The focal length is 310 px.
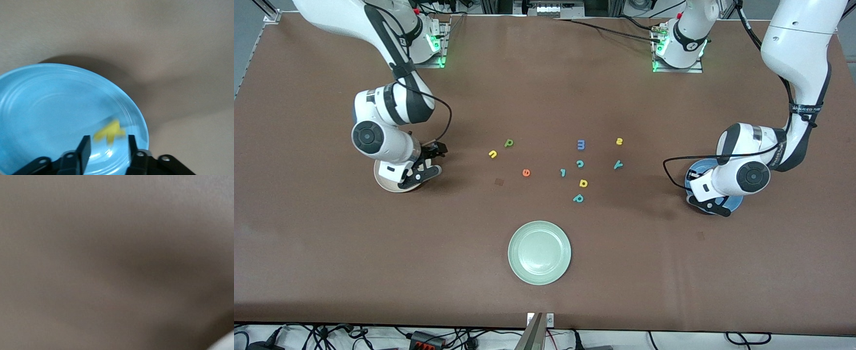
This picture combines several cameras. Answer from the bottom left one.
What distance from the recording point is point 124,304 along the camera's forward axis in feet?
0.697

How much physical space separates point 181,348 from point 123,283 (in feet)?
0.200

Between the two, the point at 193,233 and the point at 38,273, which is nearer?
the point at 193,233

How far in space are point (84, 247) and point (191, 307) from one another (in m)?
0.081

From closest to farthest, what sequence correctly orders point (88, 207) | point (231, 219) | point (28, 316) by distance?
point (231, 219), point (88, 207), point (28, 316)

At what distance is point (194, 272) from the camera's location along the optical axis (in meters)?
0.197

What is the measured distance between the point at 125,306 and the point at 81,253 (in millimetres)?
45

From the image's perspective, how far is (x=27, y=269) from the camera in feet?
0.737

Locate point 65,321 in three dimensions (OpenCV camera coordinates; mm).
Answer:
(-37, 42, 226)

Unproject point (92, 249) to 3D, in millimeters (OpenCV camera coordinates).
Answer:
(-15, -8, 211)

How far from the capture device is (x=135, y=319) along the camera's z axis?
0.213 meters

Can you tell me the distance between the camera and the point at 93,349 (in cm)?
22.5

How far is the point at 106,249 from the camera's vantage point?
208 mm

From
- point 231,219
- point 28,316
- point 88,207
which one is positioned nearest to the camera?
point 231,219

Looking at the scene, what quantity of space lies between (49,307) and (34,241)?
46mm

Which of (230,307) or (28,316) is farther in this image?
(28,316)

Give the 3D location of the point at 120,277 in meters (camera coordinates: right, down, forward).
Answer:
(0.003, 0.010, 0.209)

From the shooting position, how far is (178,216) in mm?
193

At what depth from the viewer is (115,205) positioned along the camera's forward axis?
0.202 meters

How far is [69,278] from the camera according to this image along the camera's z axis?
0.717 ft

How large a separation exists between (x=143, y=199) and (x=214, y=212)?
0.044 m

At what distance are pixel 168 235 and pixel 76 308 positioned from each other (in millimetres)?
82
